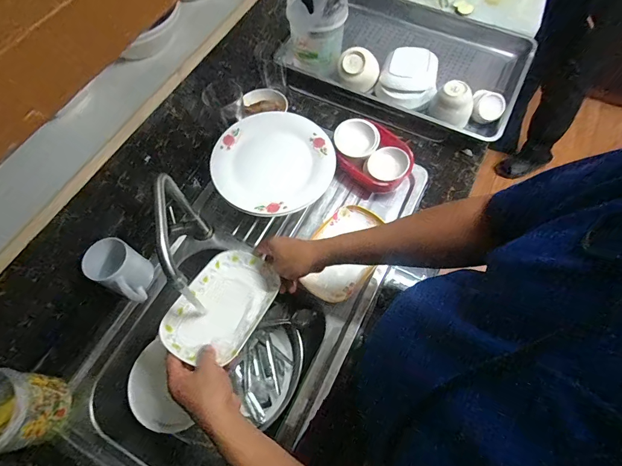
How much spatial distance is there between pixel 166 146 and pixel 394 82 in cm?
54.2

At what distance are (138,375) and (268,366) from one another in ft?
0.81

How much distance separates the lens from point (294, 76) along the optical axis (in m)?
0.87

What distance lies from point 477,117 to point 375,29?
0.43 metres

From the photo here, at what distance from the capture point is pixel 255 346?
0.72 meters

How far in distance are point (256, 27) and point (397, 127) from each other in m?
0.40

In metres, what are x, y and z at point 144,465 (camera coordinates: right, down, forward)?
(-0.272, 0.381, 0.566)

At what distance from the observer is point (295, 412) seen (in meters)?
0.59

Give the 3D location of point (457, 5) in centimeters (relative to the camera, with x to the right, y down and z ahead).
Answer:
(41.9, -65.0, 98.8)

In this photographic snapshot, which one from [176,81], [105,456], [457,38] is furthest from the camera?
[457,38]

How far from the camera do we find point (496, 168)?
1707 mm

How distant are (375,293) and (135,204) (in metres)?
0.49

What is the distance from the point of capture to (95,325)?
0.65 metres

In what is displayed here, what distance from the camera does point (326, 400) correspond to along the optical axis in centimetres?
58.4

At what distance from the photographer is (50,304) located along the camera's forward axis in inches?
23.24

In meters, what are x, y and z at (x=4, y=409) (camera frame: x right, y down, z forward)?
(-0.452, 0.260, 0.511)

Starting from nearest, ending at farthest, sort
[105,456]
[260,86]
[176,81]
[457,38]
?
[176,81], [105,456], [260,86], [457,38]

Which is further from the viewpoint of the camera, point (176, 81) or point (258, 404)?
point (258, 404)

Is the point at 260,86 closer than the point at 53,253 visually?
No

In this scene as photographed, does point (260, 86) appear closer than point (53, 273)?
No

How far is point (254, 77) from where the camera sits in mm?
833

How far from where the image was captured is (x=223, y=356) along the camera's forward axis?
0.53 metres

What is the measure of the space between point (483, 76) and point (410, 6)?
0.28 m
